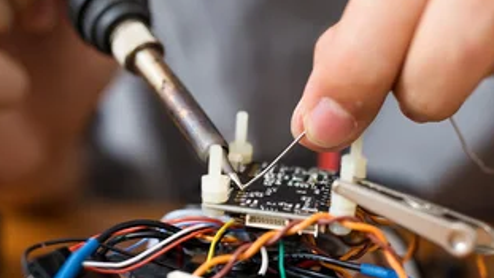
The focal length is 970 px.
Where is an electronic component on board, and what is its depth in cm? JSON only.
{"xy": [280, 197], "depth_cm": 28.2}
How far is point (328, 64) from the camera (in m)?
0.258
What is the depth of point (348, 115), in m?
0.265
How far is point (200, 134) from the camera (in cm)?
29.4
